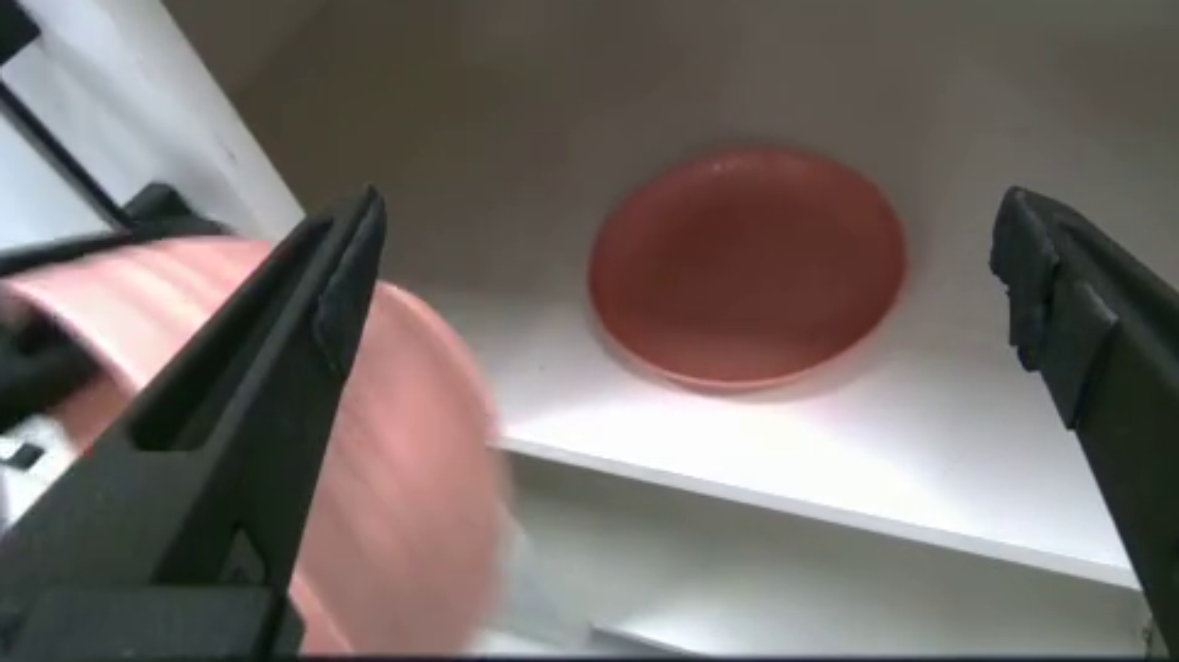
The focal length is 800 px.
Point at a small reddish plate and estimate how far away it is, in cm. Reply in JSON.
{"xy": [748, 251], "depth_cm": 39.9}
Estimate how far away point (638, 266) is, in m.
0.405
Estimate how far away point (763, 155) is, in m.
0.427
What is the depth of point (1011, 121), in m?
0.432
